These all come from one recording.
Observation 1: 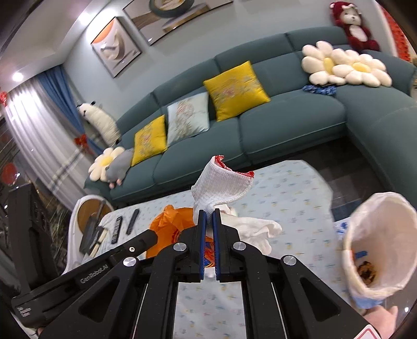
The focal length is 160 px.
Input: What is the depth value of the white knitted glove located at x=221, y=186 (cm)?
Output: 13
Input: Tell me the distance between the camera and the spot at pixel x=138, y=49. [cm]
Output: 122
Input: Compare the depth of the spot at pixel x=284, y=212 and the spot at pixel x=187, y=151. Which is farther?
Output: spot at pixel x=187, y=151
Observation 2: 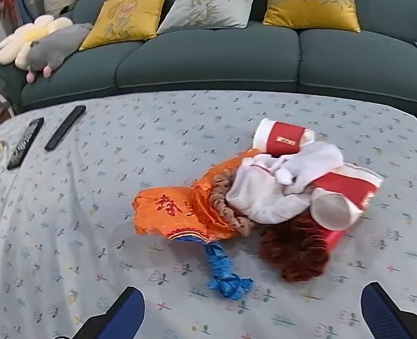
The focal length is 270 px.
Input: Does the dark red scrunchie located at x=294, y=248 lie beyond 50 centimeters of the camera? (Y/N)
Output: N
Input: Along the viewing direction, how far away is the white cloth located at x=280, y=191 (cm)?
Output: 30
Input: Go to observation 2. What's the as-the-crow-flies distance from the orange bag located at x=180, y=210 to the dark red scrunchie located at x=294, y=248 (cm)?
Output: 13
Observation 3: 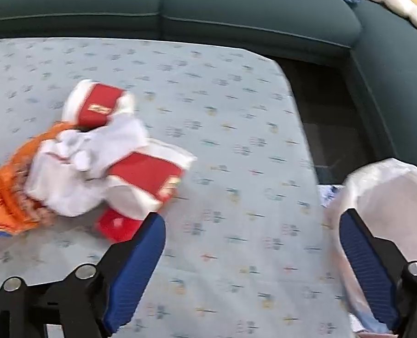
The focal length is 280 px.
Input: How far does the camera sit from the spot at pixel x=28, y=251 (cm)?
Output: 28
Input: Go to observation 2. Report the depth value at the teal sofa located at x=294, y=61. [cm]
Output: 84
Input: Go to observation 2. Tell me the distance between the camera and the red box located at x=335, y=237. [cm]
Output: 28
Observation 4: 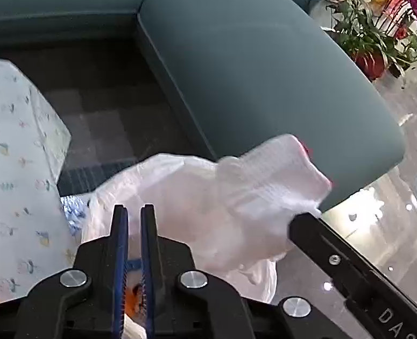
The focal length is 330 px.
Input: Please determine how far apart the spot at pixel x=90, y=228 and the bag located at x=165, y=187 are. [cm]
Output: 14
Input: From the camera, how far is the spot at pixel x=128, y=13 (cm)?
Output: 89
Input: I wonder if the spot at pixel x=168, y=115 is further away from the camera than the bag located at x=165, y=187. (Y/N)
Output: Y
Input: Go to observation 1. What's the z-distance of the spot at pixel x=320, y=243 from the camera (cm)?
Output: 29
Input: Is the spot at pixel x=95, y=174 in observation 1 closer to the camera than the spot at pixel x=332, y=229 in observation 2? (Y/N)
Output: N
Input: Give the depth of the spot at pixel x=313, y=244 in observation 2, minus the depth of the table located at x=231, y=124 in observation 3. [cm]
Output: -16
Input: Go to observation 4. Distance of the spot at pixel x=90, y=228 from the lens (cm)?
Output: 34
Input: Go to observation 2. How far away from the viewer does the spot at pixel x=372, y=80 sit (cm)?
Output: 76
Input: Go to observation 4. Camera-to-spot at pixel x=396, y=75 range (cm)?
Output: 277
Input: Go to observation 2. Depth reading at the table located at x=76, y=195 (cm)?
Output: 42
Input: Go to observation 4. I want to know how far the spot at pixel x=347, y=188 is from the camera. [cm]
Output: 79
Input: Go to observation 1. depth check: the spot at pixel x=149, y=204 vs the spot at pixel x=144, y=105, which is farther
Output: spot at pixel x=144, y=105
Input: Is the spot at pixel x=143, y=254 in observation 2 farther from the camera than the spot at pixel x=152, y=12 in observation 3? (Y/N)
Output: N
